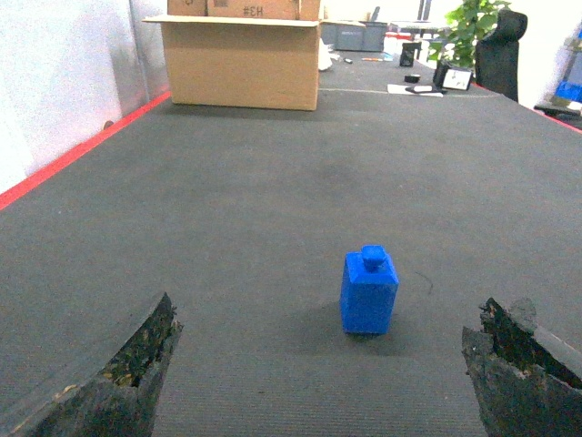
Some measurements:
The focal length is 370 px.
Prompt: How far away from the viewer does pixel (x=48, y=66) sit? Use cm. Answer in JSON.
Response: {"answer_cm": 75.0}

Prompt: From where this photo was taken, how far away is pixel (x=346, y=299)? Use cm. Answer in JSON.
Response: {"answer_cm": 37.3}

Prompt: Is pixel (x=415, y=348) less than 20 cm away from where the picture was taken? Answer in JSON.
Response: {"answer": false}

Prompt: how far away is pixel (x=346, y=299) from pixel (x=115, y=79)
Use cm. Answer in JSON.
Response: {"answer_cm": 96.7}

